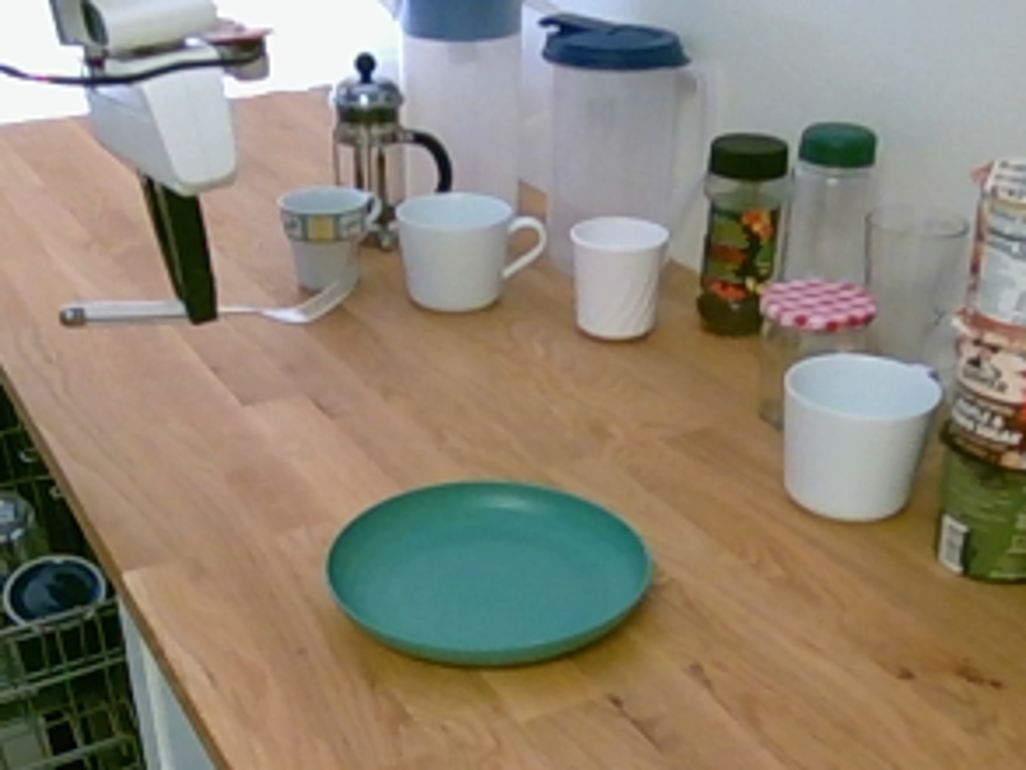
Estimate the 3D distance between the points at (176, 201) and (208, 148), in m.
0.087
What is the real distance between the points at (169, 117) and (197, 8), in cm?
6.0
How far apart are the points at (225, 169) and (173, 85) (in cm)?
5.2
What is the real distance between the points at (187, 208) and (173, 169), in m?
0.087
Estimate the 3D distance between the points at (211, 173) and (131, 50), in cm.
7.4
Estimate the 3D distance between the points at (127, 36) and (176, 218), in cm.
13.2
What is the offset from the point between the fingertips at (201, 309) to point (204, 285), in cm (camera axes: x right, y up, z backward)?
0.6, 1.2, 1.9
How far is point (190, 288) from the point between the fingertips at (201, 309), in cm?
2.4
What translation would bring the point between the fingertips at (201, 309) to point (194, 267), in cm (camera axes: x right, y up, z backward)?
0.2, 2.1, 2.9
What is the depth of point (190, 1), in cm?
74.0
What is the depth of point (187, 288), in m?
0.874
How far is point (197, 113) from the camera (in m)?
0.751
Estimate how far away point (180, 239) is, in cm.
85.3
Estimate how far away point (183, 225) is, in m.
0.850
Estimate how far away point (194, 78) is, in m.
0.746
